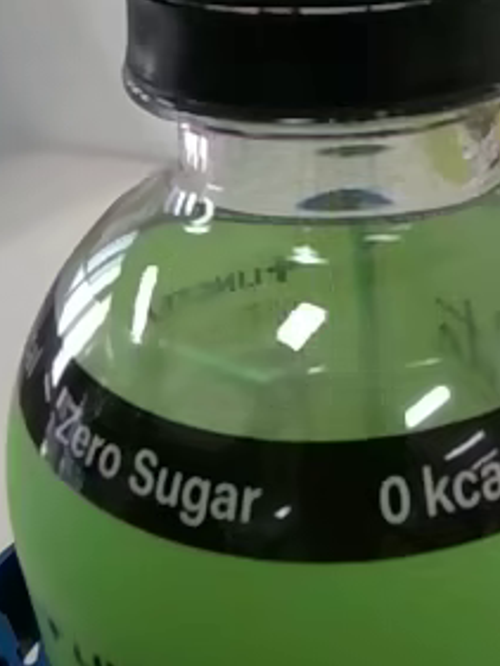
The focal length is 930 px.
How much distance lies between the spot at (422, 484) and the spot at (197, 95), point to point? (in millimetres) Roughly is fine. Number only. 38
From the camera, how far is the green bottle at pixel (354, 415)? (in millimetres) Roughly is fine. Number only. 78
I want the one farther from the camera, the spot at (311, 385) or the spot at (62, 65). spot at (62, 65)
Is the spot at (41, 117) nearer the camera than the spot at (197, 95) is? no
How far is the spot at (53, 496) from where the picture was taken? (in millimetres) Roughly is fine. Number only. 90
From the camera's point of view, is the spot at (422, 484) more than 60mm away? yes
Checking: how far is the spot at (261, 541) from my camera right now? (in millimetres) Roughly is fine. Number only. 79
Can you measure the spot at (53, 496) to the green bottle at pixel (354, 415)? (in millimetres) Roughly is fine. Number only. 30
